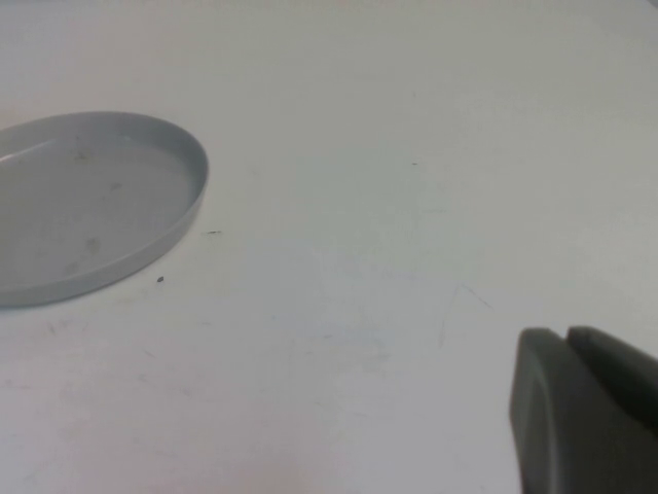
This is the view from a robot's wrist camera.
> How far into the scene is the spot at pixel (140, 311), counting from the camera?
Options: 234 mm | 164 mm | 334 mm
334 mm
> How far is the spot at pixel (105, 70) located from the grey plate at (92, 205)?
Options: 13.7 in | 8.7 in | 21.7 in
8.7 in
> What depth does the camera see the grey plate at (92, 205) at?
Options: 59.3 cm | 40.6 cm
40.6 cm
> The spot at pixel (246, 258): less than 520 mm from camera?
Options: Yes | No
Yes
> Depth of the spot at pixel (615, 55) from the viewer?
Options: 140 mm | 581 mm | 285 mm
581 mm
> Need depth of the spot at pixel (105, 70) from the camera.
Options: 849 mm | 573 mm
573 mm
